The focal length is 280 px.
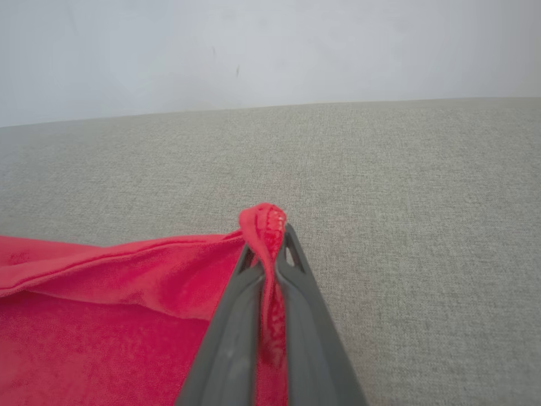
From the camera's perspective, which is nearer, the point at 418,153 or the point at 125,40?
the point at 418,153

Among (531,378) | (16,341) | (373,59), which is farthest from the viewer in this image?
(373,59)

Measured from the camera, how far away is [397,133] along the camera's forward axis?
250 millimetres

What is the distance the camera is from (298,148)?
0.248 meters

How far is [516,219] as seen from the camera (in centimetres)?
16.0

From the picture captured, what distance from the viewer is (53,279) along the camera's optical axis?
0.155 meters

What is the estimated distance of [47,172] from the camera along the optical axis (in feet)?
0.930

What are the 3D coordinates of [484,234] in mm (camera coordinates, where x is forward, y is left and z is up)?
(154, -126, -18)

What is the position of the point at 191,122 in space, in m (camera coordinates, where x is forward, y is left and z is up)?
(0.340, 0.094, 0.096)

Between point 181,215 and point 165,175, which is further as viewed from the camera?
point 165,175

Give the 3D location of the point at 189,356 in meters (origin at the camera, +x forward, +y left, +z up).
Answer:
(0.127, 0.039, -0.073)

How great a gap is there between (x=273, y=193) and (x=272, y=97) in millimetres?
340

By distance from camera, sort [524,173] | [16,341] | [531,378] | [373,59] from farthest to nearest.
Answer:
1. [373,59]
2. [524,173]
3. [16,341]
4. [531,378]

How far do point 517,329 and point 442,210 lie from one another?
0.078 meters

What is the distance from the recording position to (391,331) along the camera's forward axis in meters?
0.123

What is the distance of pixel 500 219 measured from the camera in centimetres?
16.1

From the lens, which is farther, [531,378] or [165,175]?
[165,175]

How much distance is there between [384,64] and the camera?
16.84 inches

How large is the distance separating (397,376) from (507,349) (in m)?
0.052

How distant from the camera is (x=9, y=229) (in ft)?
0.728

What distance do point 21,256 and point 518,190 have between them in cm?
33.5

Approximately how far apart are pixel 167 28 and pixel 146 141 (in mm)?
267

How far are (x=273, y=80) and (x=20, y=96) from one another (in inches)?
21.66
